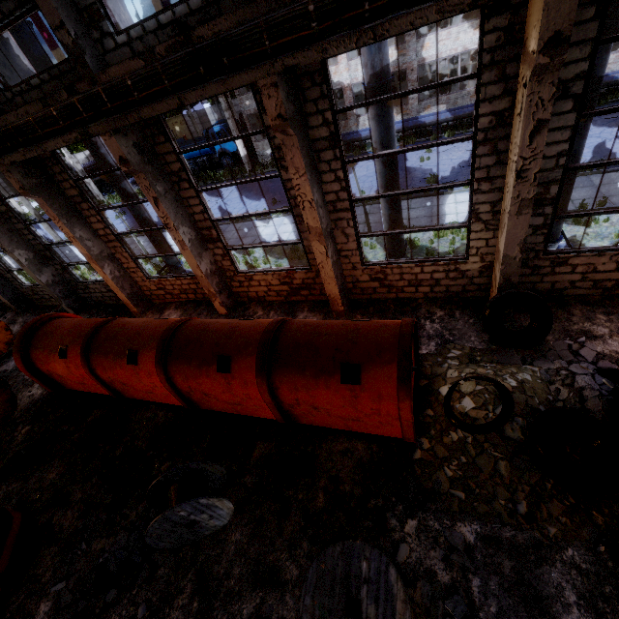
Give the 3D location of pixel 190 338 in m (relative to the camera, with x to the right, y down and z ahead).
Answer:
(-2.99, 0.74, 7.74)

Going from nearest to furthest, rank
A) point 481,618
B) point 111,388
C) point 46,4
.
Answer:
point 481,618 → point 46,4 → point 111,388

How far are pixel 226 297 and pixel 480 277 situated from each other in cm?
833

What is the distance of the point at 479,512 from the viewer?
5402 mm

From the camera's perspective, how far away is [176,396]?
838 centimetres

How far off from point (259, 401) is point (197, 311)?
20.4 feet

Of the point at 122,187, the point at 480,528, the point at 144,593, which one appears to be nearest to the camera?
the point at 480,528

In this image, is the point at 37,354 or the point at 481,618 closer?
the point at 481,618

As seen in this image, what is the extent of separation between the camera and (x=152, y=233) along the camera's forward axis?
12383mm

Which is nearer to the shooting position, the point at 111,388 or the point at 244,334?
the point at 244,334

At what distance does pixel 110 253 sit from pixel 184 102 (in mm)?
7943

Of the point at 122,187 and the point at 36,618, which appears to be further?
the point at 122,187

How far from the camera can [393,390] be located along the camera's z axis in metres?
5.71

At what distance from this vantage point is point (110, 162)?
35.2ft

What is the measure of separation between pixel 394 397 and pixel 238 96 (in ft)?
92.0

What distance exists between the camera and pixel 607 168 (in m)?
12.9

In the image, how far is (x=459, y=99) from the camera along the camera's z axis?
2131 cm

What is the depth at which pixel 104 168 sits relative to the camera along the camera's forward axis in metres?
10.8

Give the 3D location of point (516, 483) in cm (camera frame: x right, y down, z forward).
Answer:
(368, 308, 549)

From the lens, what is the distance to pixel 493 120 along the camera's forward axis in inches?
239

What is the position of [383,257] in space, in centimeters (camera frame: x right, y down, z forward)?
(300, -210, 1253)

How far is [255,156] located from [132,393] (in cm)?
2908

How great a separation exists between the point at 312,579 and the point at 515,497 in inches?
146
